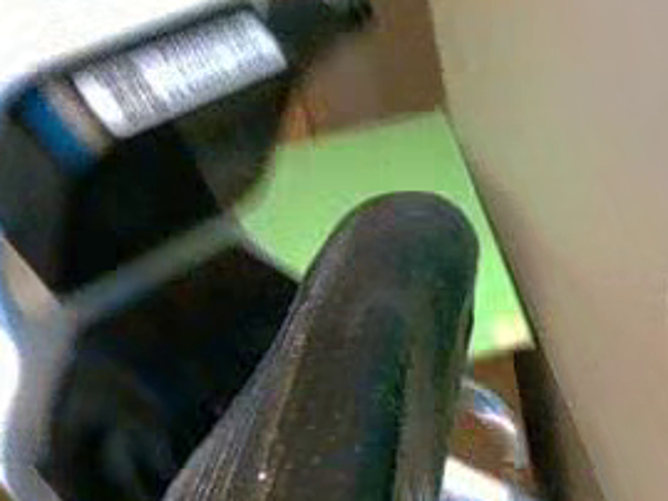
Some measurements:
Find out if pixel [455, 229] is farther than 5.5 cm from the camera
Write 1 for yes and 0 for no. 1
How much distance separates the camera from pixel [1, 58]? 14.3 cm
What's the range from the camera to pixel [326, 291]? 8.3 cm
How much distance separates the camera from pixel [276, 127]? 15.8 cm
